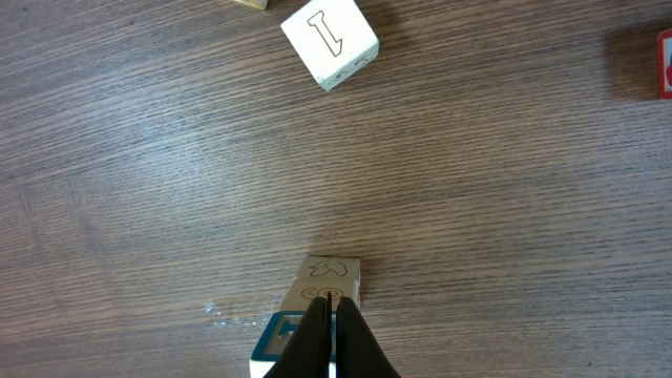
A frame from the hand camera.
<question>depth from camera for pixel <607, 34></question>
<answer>about 15.2 centimetres</answer>
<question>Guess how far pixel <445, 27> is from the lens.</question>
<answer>about 16.1 centimetres</answer>
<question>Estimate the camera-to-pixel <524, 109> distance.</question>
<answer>about 16.2 centimetres</answer>
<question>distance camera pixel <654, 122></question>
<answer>about 15.6 centimetres</answer>
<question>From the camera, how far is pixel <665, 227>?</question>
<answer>about 16.2 centimetres</answer>
